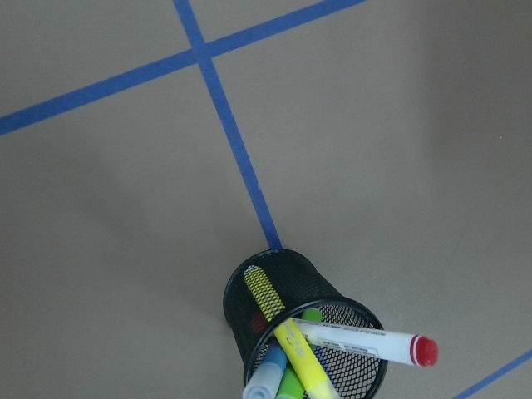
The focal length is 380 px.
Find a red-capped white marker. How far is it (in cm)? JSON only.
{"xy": [396, 347], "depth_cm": 20.3}
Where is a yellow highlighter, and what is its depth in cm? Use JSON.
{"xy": [317, 382], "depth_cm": 22.0}
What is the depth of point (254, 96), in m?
0.273
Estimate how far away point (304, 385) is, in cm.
22.2
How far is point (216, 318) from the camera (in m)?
0.302
